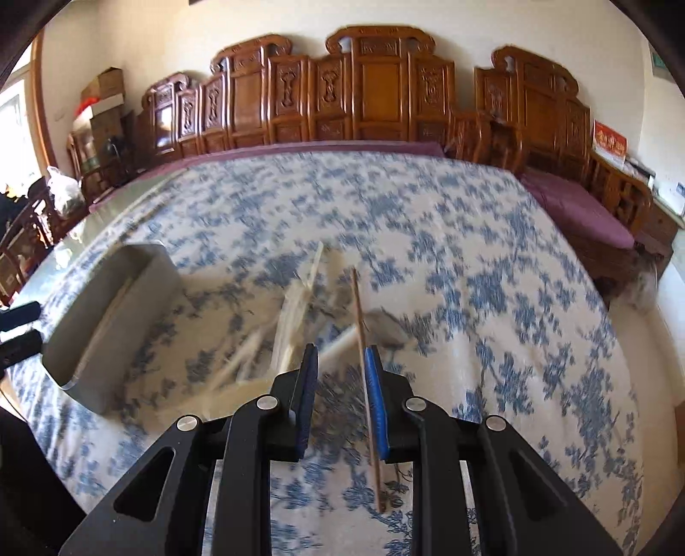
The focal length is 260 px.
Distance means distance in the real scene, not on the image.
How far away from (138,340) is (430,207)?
427 millimetres

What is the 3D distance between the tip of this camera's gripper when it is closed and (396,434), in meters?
0.063

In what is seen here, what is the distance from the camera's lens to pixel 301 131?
114.0 cm

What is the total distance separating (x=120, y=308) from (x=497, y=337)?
0.356 m

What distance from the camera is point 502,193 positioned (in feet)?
1.407

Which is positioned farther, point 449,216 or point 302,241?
point 449,216

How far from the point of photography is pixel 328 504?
0.126 metres

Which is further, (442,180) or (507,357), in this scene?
(442,180)

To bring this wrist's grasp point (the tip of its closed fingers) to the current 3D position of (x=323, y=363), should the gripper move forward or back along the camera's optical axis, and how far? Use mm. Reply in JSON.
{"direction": "forward", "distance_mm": 72}

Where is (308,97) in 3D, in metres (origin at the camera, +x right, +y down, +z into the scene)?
(-0.157, -0.938, 1.038)

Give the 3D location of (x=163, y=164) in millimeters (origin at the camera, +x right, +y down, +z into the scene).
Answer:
(-1228, -863, 1367)

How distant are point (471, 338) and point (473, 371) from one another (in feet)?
0.107

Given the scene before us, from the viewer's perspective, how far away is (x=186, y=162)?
1.212 m

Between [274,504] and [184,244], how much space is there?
0.362m

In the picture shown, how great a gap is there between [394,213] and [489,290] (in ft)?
0.597

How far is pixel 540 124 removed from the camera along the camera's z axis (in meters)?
0.810

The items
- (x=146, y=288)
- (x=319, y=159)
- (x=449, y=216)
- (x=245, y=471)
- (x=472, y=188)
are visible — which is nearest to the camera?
(x=245, y=471)

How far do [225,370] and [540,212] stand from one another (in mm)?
553

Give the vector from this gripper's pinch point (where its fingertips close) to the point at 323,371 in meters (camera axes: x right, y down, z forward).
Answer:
(-0.015, 0.029, 0.070)

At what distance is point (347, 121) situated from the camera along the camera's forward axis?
1073 millimetres

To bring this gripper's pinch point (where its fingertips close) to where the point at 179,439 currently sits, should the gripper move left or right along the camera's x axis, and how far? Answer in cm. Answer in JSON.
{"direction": "left", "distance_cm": 4.8}

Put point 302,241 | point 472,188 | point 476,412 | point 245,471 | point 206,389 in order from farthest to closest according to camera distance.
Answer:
point 472,188
point 302,241
point 206,389
point 476,412
point 245,471

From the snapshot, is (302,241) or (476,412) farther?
(302,241)

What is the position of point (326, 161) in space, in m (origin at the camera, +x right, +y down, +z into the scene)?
(-0.034, -0.294, 0.559)

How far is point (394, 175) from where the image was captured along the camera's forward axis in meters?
0.479

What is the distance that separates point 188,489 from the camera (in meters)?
0.044

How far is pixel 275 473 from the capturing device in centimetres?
14.2
